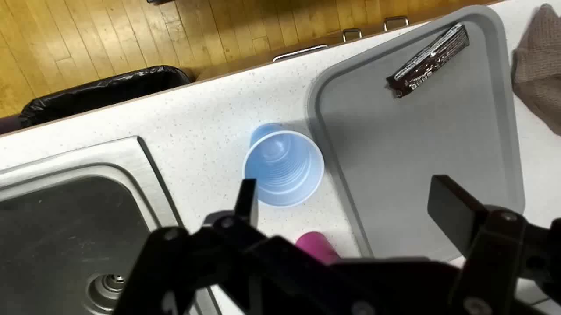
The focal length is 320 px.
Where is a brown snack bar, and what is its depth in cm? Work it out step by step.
Location: (435, 55)
Edges: (393, 89), (466, 30)
Size in pixels = sqrt((466 - 393)**2 + (89 - 30)**2) = 94 px
True size ~ 12.3 cm
Depth = focal length * true size / size in pixels = 320 * 12.3 / 94 = 41.9 cm
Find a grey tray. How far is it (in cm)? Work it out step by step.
Location: (394, 140)
Edges: (335, 183), (513, 110)
Size in pixels = sqrt((513 - 335)**2 + (183 - 110)**2) = 192 px
True size ~ 30.5 cm
Depth = focal length * true size / size in pixels = 320 * 30.5 / 192 = 50.8 cm
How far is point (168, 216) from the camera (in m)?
0.475
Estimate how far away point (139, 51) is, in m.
1.173
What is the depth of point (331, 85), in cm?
45.2
